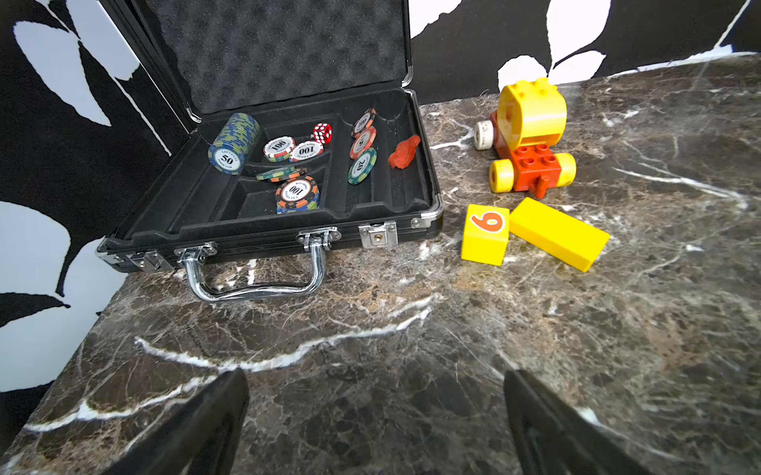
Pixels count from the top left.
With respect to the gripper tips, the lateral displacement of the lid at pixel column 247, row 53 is 149 millimeters to the left.
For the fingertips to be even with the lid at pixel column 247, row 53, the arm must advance 305 millimeters.
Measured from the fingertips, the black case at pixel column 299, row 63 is 335 millimeters away.
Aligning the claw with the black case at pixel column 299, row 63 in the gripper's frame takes 88 millimeters to the left and 111 millimeters up.
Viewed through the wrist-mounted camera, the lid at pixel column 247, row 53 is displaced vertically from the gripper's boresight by 120 millimeters up.
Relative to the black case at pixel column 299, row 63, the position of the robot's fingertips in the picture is lower.
